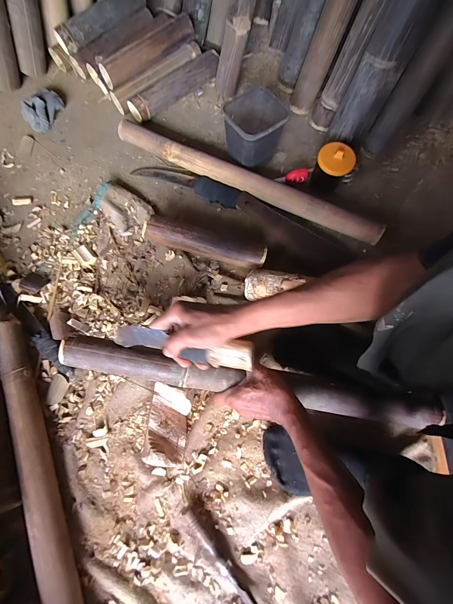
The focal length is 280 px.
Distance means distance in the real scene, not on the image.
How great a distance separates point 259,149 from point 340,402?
1.733ft

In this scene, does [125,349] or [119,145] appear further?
[119,145]

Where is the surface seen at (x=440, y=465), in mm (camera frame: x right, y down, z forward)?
(366, 283, 509)

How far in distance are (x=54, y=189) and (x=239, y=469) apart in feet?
2.475

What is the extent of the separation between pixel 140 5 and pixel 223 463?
1139mm

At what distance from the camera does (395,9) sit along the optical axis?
0.517m

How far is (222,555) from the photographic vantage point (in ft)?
1.510

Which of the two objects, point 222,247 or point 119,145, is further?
point 119,145

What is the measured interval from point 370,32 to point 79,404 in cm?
89.6

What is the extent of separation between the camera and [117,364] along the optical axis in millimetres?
455

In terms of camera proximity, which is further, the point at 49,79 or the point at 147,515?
the point at 49,79

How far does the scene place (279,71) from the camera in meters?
0.752

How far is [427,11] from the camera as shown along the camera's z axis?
51.9cm

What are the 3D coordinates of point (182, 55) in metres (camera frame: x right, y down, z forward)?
(-0.118, -0.641, 0.732)

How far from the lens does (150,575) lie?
45.4 cm

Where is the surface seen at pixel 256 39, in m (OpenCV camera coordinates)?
(0.081, -0.742, 0.808)

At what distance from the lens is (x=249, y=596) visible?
1.478 feet

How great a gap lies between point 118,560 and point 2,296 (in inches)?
21.67

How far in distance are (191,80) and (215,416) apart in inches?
31.52

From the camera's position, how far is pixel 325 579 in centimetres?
46.7

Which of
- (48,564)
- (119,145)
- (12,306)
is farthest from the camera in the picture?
(119,145)

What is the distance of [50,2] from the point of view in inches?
26.78

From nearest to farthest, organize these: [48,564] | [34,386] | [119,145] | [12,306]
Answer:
[48,564]
[34,386]
[12,306]
[119,145]
